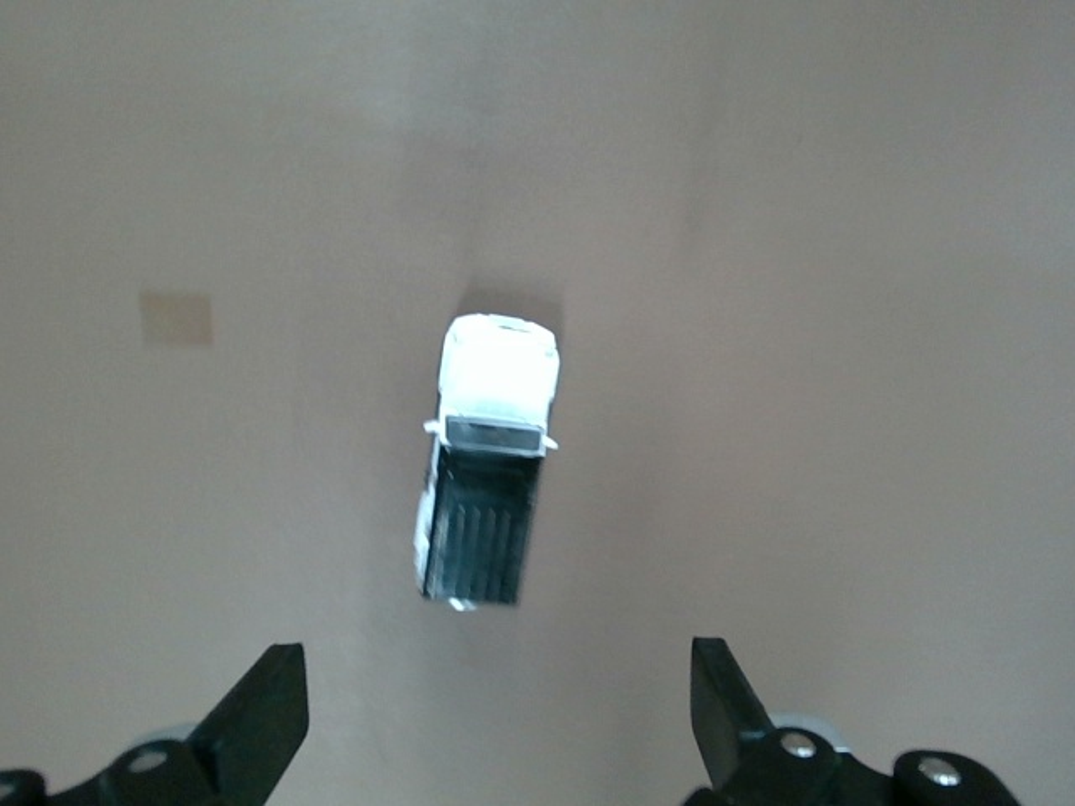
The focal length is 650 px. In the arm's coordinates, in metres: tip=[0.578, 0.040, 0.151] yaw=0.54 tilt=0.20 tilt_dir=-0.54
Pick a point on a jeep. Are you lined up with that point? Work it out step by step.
Jeep: pixel (486, 486)
Where the gripper would land: (491, 486)
Offset right in the picture ≈ -0.002 m
Offset up in the picture ≈ 0.001 m
Picture right, in the arm's axes = (cos(yaw), sin(yaw)) = (cos(0.54), sin(0.54)) = (0.858, 0.514)
Picture up, in the arm's axes = (-sin(yaw), cos(yaw)) = (-0.514, 0.858)
Move = offset right × picture right + offset up × picture up = -0.002 × (0.858, 0.514) + 0.001 × (-0.514, 0.858) = (-0.002, 0.000) m
New position = tip + move = (0.578, 0.040) + (-0.002, 0.000) = (0.576, 0.040) m
Distance to move = √((-0.002)² + 0.000²) = 0.002 m
Lined up (within 0.02 m)? 0.002 < 0.02, so yes
